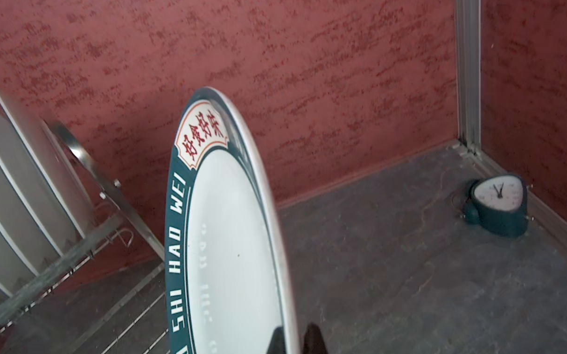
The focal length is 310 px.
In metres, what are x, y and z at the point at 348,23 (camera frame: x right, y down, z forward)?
(0.120, -0.264, 0.564)

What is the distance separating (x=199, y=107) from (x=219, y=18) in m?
0.441

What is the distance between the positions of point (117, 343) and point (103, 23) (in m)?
0.554

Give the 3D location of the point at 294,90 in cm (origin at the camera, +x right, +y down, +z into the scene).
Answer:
(2.2, -16.2, 62.2)

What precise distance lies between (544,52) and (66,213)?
65.0 centimetres

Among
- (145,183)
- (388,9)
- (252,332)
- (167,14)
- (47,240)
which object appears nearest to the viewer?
(252,332)

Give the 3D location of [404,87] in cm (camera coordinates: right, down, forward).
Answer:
(25.4, -17.6, 64.8)

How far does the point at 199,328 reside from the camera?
18.5 centimetres

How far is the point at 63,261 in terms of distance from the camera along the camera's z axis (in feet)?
0.945

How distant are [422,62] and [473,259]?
361mm

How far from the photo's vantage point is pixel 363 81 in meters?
0.628

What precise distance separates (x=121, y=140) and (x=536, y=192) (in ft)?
2.645

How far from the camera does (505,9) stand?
49.4cm

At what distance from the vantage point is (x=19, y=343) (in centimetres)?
73.7

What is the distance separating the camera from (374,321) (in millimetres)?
487

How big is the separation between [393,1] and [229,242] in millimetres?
557

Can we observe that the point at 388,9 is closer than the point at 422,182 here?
Yes

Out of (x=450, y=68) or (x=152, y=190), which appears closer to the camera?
(x=450, y=68)

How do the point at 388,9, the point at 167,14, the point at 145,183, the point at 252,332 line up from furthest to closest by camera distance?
1. the point at 145,183
2. the point at 388,9
3. the point at 167,14
4. the point at 252,332

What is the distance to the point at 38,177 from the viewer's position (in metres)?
0.305

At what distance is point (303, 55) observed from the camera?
23.04 inches

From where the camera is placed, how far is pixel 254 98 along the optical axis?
62.1cm

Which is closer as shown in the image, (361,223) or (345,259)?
(345,259)
